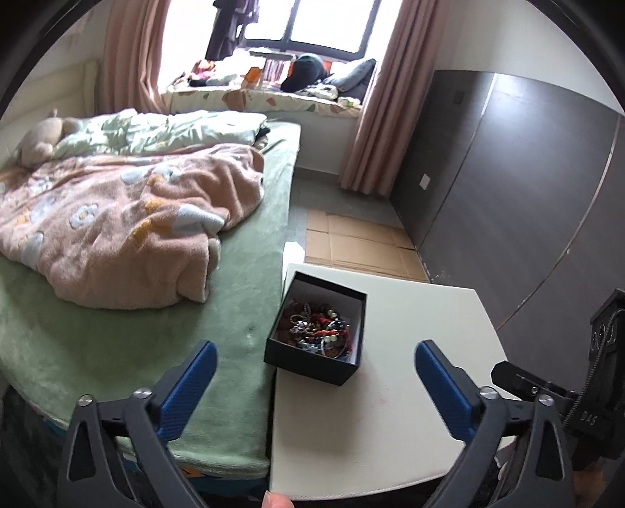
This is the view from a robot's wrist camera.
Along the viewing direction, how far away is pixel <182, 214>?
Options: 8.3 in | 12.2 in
12.2 in

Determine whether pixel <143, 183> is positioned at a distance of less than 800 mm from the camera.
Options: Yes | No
Yes

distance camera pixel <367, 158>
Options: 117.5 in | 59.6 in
59.6 in

